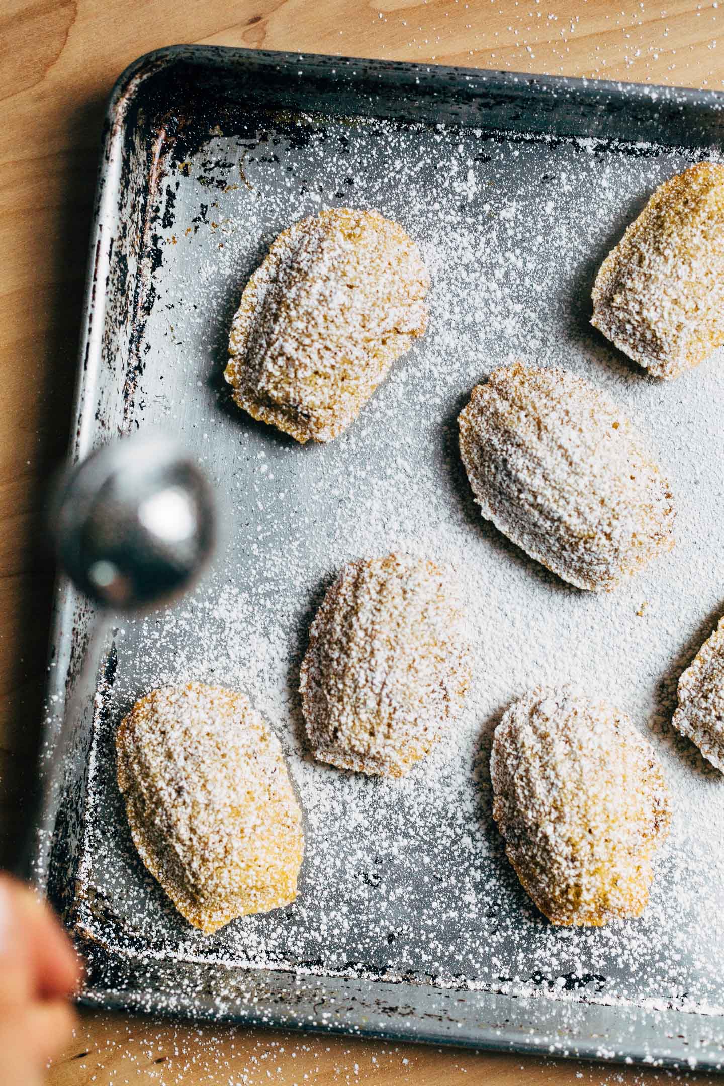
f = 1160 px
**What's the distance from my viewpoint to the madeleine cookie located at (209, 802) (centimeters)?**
It's about 35.4 centimeters away.

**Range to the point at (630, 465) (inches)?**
Looks like 14.1 inches.

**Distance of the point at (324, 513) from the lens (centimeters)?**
Roughly 38.0 centimeters.

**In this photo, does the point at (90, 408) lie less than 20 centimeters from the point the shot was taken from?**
no

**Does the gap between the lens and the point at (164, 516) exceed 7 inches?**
yes

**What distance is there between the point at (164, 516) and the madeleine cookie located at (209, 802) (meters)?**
Roughly 0.088 meters.

